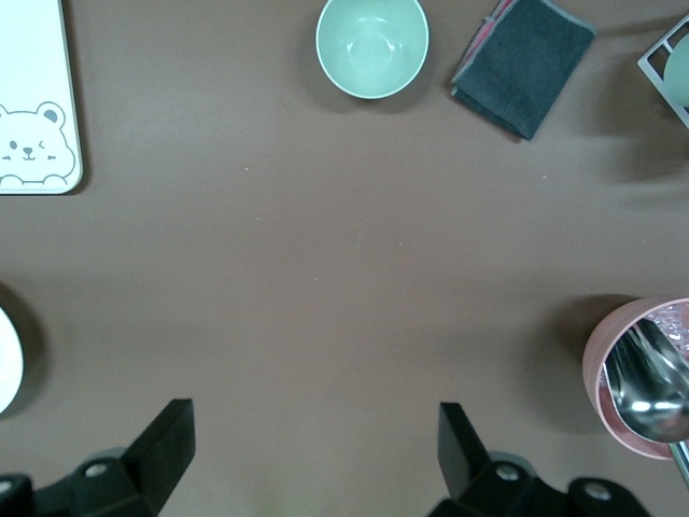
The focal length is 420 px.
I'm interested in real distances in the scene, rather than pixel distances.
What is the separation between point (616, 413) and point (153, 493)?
0.543 meters

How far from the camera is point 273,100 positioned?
0.510 metres

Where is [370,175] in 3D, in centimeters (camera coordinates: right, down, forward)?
(3.0, -10.7, 52.4)

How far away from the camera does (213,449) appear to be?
603 mm

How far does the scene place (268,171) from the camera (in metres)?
0.526

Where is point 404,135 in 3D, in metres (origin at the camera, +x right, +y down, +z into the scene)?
(0.070, -0.154, 0.514)

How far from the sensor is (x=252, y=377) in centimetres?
58.0

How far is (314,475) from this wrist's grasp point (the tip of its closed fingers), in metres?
0.513

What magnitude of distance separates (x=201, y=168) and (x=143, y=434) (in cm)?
45.5

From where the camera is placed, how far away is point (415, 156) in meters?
0.519

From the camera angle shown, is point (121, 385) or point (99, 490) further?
point (121, 385)

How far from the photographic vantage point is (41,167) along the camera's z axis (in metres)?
0.528

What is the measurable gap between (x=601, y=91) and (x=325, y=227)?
1.229ft

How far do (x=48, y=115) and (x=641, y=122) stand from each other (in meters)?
0.733

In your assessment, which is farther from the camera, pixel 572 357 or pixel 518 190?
pixel 572 357

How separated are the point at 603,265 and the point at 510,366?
0.589ft

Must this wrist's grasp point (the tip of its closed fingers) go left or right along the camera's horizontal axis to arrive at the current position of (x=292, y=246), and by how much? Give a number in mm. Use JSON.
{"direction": "left", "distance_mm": 61}

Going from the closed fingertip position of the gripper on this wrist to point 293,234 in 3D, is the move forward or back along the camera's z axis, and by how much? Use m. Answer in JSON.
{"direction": "forward", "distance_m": 0.377}

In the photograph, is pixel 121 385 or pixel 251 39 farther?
pixel 121 385

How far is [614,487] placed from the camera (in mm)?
95

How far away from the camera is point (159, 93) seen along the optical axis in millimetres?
511

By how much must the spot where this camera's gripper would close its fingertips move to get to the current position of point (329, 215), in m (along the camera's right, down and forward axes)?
(-0.011, -0.116, 0.371)

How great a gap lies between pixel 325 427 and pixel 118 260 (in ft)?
1.197

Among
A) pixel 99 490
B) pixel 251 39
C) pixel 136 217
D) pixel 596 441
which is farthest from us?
pixel 596 441

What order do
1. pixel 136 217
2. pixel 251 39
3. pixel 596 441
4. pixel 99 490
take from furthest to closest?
1. pixel 596 441
2. pixel 136 217
3. pixel 251 39
4. pixel 99 490

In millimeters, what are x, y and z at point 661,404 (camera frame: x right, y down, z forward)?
(377, 173, 495)

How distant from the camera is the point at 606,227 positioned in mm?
529
